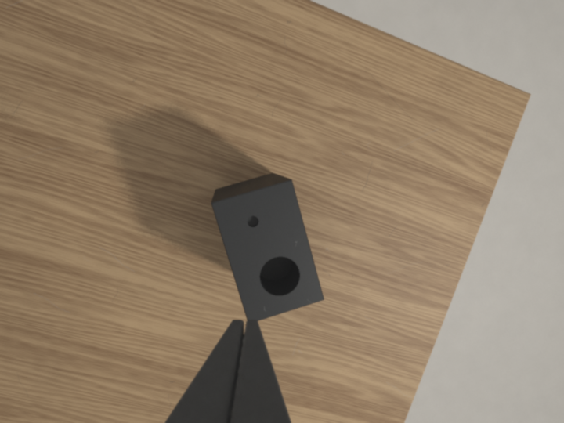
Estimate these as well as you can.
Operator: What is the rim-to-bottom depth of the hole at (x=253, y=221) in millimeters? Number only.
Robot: 4
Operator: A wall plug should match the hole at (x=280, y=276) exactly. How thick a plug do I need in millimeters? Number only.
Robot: 20
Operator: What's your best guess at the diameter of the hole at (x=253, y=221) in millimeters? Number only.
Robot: 5
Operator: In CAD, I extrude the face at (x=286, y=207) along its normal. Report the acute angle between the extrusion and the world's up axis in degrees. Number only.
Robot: 0
